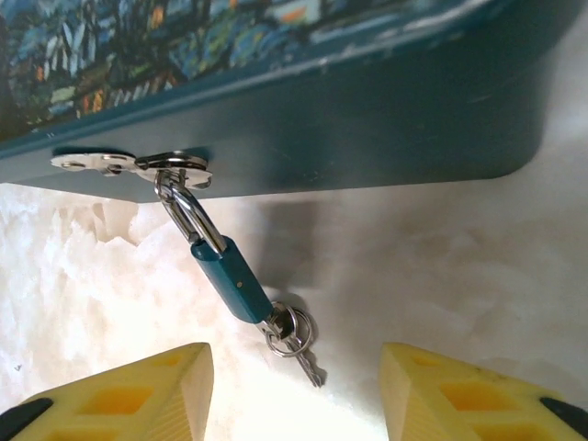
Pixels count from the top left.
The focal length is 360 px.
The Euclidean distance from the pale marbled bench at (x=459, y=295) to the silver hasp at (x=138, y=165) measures 8.7 cm.
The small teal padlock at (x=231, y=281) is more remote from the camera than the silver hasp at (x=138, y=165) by 2.2 cm.
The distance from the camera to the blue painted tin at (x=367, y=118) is 5.4 cm.
